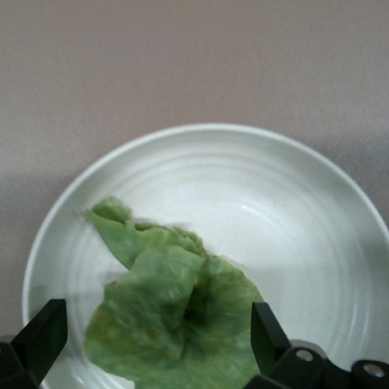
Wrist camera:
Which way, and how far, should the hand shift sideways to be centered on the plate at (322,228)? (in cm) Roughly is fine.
Roughly 9 cm right for the plate at (322,228).
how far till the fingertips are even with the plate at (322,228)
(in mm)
13 mm in the pointing direction.
